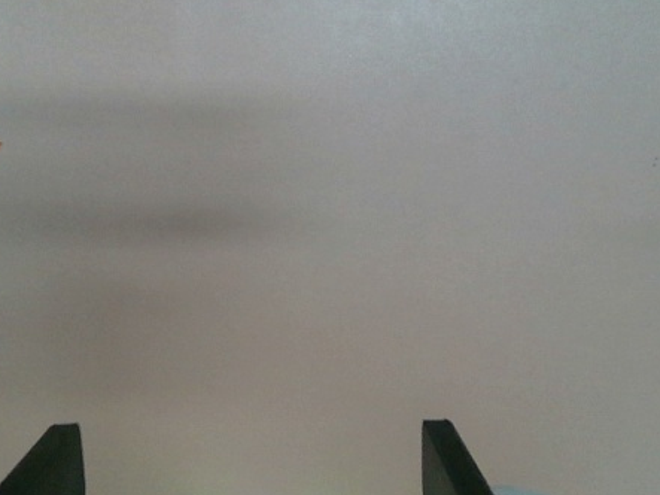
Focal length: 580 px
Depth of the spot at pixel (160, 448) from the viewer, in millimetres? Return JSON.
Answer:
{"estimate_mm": 669}
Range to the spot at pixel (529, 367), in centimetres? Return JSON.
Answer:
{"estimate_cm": 66.0}
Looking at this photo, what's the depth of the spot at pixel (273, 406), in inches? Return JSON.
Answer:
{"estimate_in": 25.9}
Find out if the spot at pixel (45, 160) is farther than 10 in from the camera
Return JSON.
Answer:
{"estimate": true}
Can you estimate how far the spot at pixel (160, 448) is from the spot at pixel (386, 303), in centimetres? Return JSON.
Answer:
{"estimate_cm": 31.4}
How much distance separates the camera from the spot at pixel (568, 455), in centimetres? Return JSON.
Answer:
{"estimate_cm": 70.2}
